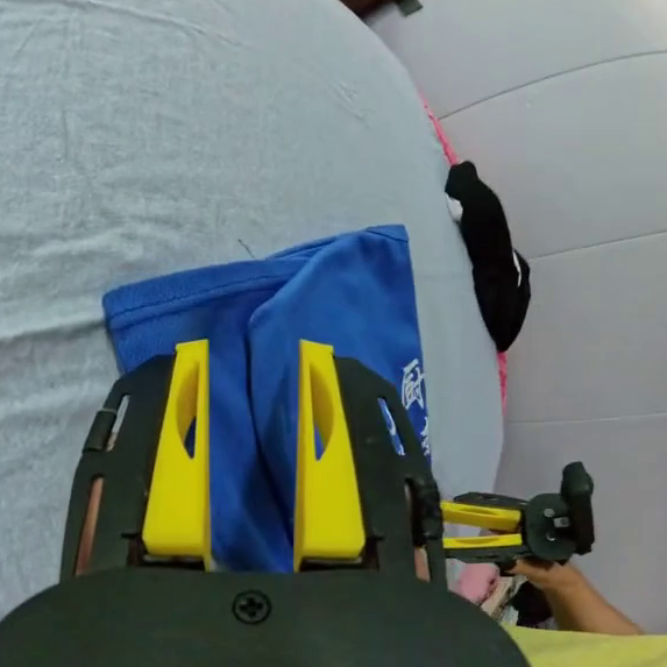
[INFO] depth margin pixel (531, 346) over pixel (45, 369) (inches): 38.0
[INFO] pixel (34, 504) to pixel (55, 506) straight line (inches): 0.4
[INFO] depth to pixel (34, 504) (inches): 3.7
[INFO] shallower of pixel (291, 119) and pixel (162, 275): pixel (162, 275)
